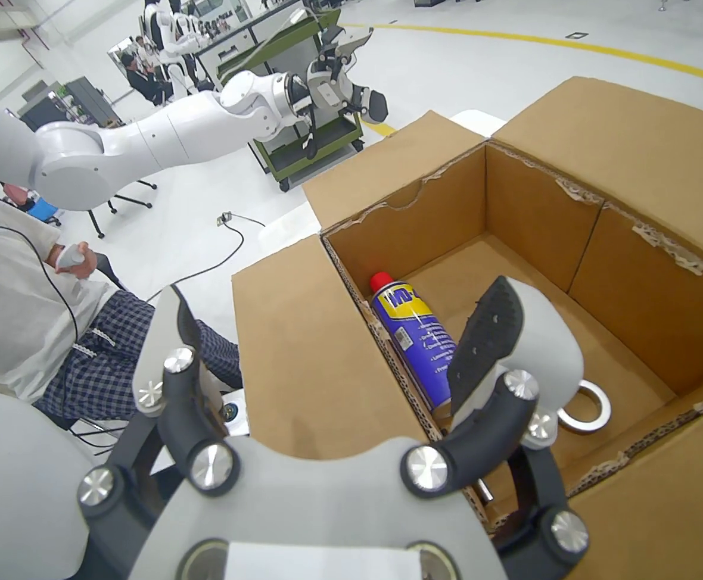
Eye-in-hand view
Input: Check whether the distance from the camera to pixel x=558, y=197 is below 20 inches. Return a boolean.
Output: True
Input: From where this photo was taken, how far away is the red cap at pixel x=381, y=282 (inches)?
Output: 16.4 inches.
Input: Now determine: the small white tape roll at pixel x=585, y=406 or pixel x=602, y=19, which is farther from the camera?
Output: Pixel x=602, y=19.
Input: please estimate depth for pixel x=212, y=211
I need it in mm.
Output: 2065 millimetres.
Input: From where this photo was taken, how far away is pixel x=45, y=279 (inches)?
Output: 24.9 inches.
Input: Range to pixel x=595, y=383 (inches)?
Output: 11.9 inches.
